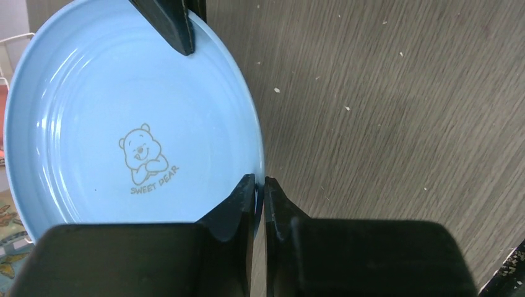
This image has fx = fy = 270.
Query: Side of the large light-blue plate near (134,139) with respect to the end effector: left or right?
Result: left
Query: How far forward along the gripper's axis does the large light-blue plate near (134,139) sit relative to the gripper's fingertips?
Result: 1.6 in
